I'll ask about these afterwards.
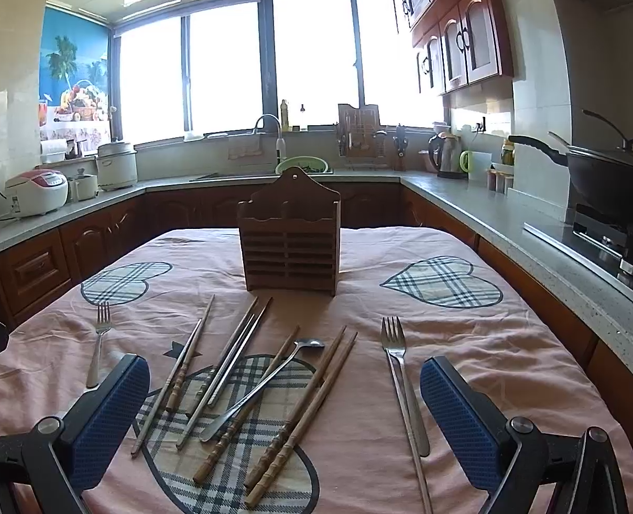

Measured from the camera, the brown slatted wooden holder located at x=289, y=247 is 44 cm away.
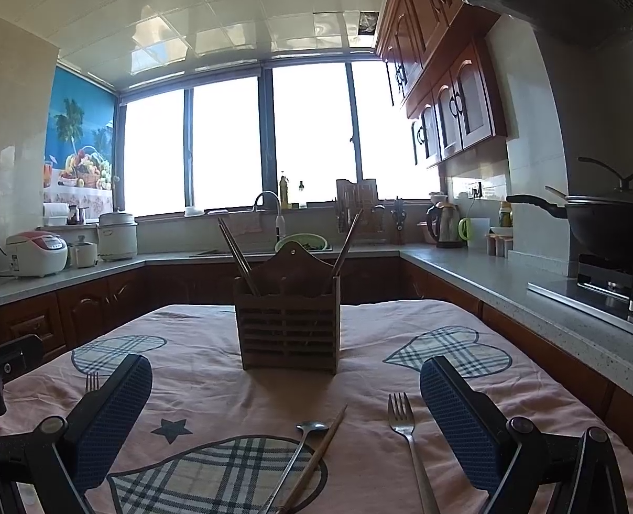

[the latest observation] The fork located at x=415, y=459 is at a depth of 23 cm.
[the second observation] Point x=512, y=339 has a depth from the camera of 50 cm.
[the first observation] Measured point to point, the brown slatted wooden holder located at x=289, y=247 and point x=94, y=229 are 117 cm apart.
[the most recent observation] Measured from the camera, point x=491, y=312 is 60 cm away.
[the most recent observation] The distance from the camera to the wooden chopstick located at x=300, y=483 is 21 cm.
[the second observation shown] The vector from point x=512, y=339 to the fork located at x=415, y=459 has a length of 39 cm.
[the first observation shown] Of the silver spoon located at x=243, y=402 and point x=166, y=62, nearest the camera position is the silver spoon located at x=243, y=402.
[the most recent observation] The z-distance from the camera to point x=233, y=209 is 216 cm.
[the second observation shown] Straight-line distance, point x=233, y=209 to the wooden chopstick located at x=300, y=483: 210 cm.
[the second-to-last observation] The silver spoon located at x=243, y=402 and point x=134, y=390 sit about 18 cm from each other.
